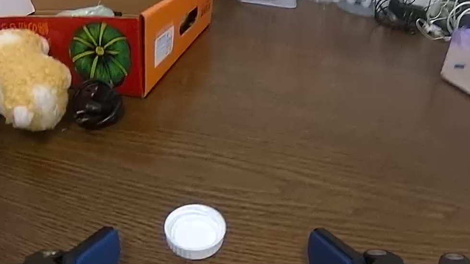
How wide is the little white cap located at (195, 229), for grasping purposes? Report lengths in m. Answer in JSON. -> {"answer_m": 0.030}
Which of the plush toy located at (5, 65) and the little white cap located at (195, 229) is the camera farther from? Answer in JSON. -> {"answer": "plush toy"}
